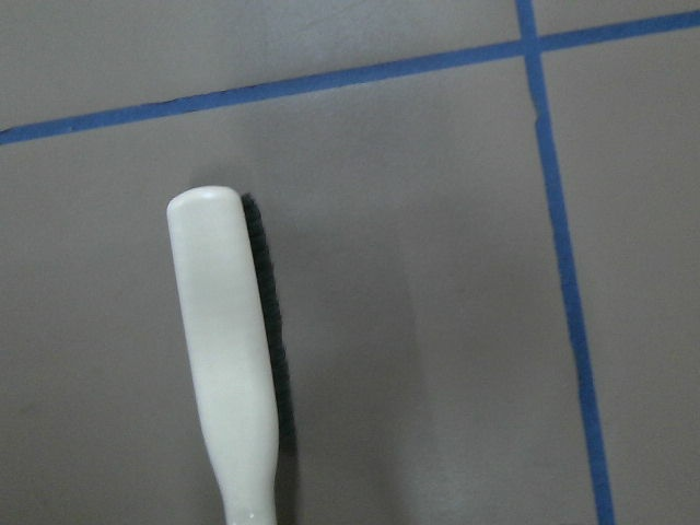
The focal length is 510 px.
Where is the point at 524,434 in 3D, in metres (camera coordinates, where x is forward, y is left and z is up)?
(0.297, -0.102, -0.102)

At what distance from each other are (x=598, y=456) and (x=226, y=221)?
25.0cm

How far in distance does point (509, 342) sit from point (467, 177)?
101 millimetres

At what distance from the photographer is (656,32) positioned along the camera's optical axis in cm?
30.1

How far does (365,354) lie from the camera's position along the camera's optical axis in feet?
1.00

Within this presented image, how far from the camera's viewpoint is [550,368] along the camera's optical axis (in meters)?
0.30

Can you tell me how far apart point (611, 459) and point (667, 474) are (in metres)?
0.03

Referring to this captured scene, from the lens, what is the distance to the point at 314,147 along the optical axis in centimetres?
30.9

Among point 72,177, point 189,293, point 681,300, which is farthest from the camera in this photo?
point 72,177

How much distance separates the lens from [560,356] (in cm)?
29.8

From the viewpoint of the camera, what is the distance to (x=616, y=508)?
0.29 metres

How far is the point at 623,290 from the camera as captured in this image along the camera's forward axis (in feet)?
0.97

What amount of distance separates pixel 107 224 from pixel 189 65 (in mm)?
112

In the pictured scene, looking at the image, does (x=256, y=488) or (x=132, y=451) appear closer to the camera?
(x=256, y=488)

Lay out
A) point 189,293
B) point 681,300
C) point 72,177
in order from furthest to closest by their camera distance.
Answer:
point 72,177
point 681,300
point 189,293

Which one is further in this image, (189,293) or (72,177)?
(72,177)

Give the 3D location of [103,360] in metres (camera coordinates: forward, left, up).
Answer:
(0.312, 0.153, -0.061)

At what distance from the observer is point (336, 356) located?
304 millimetres

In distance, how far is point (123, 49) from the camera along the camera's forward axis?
0.32 metres

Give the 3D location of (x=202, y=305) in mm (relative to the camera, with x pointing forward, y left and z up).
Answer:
(262, 77, -23)

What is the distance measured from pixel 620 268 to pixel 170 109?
0.948ft

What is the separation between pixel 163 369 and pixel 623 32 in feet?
1.13
